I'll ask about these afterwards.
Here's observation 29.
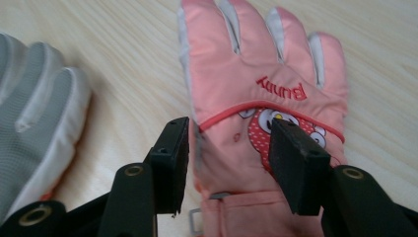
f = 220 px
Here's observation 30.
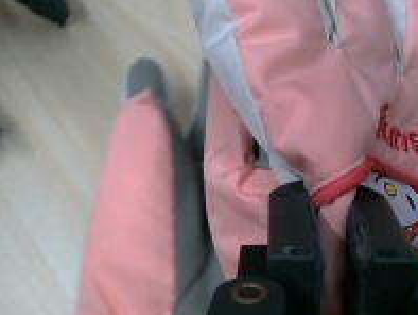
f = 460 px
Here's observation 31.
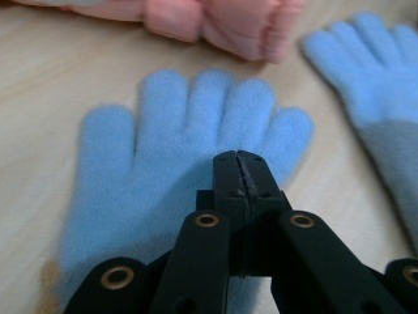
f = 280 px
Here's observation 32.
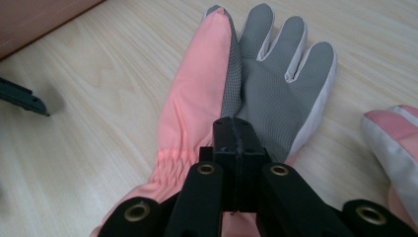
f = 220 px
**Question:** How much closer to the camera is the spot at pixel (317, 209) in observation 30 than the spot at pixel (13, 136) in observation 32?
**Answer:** 100 mm

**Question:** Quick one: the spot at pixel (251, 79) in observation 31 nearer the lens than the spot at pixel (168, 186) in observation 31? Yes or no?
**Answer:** no

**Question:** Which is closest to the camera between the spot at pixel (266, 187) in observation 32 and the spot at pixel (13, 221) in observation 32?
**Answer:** the spot at pixel (266, 187) in observation 32

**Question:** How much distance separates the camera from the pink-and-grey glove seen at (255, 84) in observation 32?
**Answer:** 147 mm

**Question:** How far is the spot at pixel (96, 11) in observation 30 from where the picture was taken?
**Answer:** 301 mm

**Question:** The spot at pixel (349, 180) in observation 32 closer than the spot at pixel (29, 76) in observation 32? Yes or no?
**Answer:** yes

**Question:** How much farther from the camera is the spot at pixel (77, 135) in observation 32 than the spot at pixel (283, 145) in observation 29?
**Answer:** 103 mm

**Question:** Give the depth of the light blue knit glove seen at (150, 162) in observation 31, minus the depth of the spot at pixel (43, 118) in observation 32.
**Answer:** -82 mm

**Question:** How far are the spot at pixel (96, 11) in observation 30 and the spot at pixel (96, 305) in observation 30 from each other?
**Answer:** 180 mm

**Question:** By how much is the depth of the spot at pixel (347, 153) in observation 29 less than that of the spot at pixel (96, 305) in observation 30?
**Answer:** 70 mm

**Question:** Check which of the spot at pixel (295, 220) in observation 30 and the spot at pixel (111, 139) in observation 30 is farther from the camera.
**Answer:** the spot at pixel (111, 139) in observation 30

